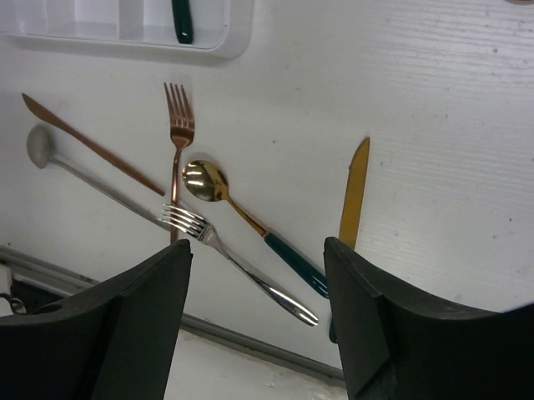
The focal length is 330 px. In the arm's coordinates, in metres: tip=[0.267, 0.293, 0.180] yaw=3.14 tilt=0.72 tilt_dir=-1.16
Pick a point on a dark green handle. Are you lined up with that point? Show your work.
Dark green handle: at (306, 271)
Where the gripper would land if lowered vertically: (322, 187)
Gap right in the image ~ -0.012 m
Gap up in the image ~ -0.080 m
Image right, in the arm's axes = (cos(yaw), sin(yaw)) = (cos(3.14), sin(3.14)) = (-1.000, 0.002)
Image up, in the arm's axes = (-sin(yaw), cos(yaw)) = (-0.002, -1.000)
Move = gap right * image right + gap up * image up = -0.012 * (-1.000, 0.002) + (-0.080) * (-0.002, -1.000) = (0.012, 0.080) m
New position = tip + move = (0.267, 0.293) + (0.012, 0.080) = (0.279, 0.373) m
Distance to move = sqrt(0.012**2 + 0.080**2) = 0.081 m
Lined up (within 0.02 m)? 0.081 >= 0.02, so no
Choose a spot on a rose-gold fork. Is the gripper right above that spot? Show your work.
Rose-gold fork: at (180, 114)
Where the gripper would land if lowered vertically: (322, 187)
Gap right in the image ~ -0.135 m
Gap up in the image ~ 0.066 m
Image right, in the arm's axes = (cos(yaw), sin(yaw)) = (cos(3.14), sin(3.14)) = (-1.000, 0.002)
Image up, in the arm's axes = (-sin(yaw), cos(yaw)) = (-0.002, -1.000)
Move = gap right * image right + gap up * image up = -0.135 * (-1.000, 0.002) + 0.066 * (-0.002, -1.000) = (0.135, -0.066) m
New position = tip + move = (0.267, 0.293) + (0.135, -0.066) = (0.402, 0.227) m
Distance to move = sqrt(0.135**2 + (-0.066)**2) = 0.150 m
Lined up (within 0.02 m)? 0.150 >= 0.02, so no
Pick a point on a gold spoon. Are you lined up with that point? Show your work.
Gold spoon: at (204, 179)
Where the gripper would land if lowered vertically: (322, 187)
Gap right in the image ~ -0.108 m
Gap up in the image ~ 0.005 m
Image right, in the arm's axes = (cos(yaw), sin(yaw)) = (cos(3.14), sin(3.14)) = (-1.000, 0.002)
Image up, in the arm's axes = (-sin(yaw), cos(yaw)) = (-0.002, -1.000)
Move = gap right * image right + gap up * image up = -0.108 * (-1.000, 0.002) + 0.005 * (-0.002, -1.000) = (0.108, -0.005) m
New position = tip + move = (0.267, 0.293) + (0.108, -0.005) = (0.375, 0.288) m
Distance to move = sqrt(0.108**2 + (-0.005)**2) = 0.108 m
Lined up (within 0.02 m)? 0.108 >= 0.02, so no
